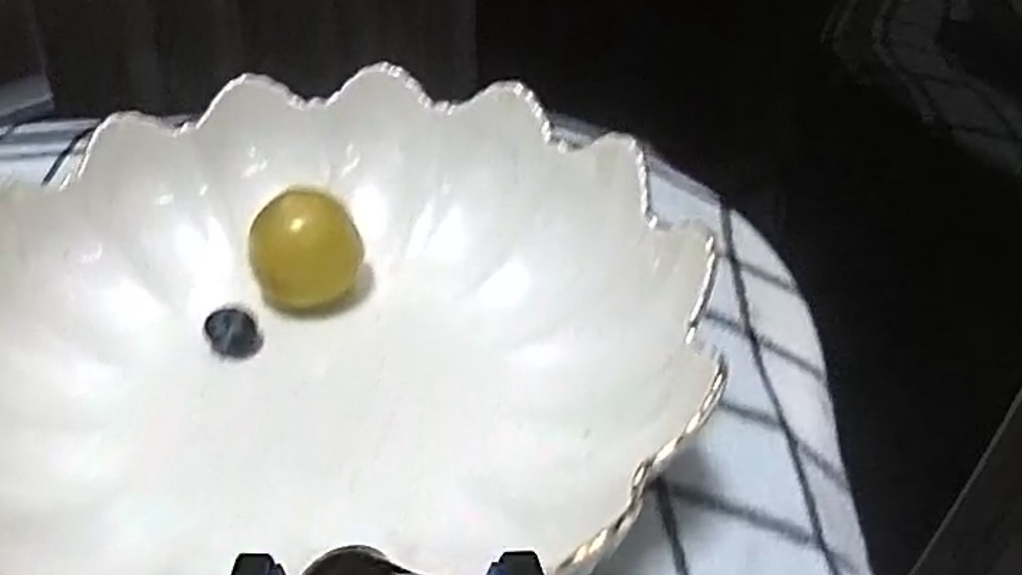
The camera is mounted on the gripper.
<question>Across the image, toward the blueberry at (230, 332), which way does the white scalloped bowl at (518, 365) need to go? Left or right?</question>
<answer>Left.</answer>
<question>Getting the yellow-green round fruit at (302, 236) to the white scalloped bowl at (518, 365) means moving it which way on screen, right or left?</question>
<answer>Right.</answer>
<question>Measured from the blueberry, is the yellow-green round fruit at (302, 236) up or down in the camera frame?</question>
<answer>Up.</answer>
<question>For moving the yellow-green round fruit at (302, 236) to the white scalloped bowl at (518, 365), state the direction in the image: up or down.</question>
<answer>Down.</answer>
<question>Would the robot find the yellow-green round fruit at (302, 236) too wide for its fingers, which open to 1 inch? (Y/N)</question>
<answer>Y.</answer>
